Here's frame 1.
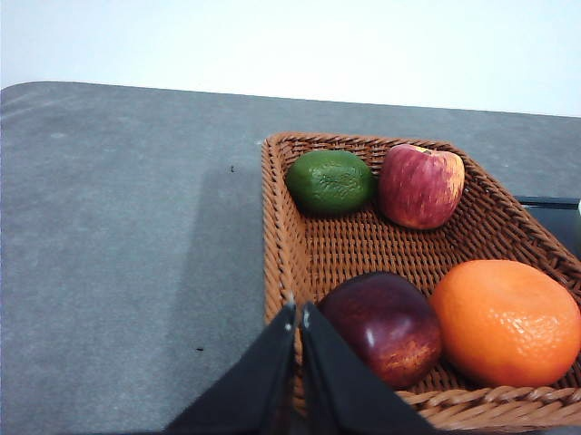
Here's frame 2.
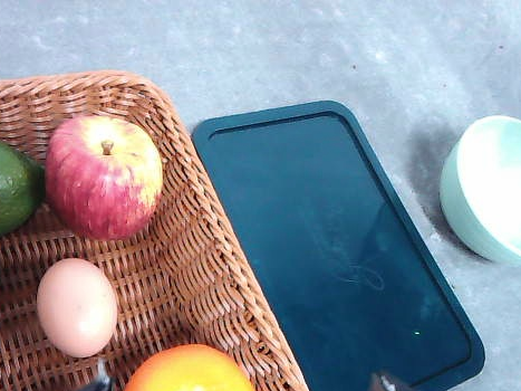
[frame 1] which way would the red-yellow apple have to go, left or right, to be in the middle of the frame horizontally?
left
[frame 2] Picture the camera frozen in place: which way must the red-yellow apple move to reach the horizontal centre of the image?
right
